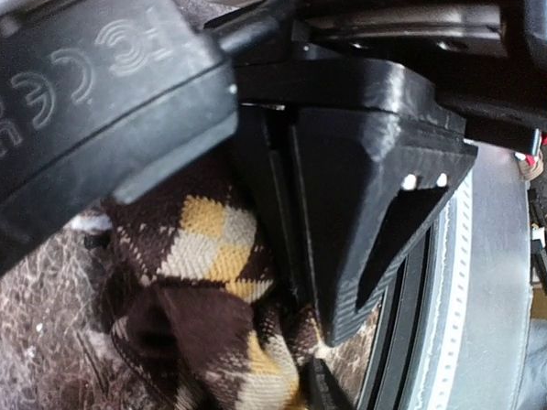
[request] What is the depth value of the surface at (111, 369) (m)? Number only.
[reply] 0.081
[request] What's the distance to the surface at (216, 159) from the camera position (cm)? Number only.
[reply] 9.3
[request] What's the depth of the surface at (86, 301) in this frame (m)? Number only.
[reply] 0.081
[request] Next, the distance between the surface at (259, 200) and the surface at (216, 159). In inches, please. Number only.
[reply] 0.7
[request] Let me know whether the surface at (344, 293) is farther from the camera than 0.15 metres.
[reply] No.
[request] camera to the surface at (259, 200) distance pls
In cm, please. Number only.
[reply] 8.8
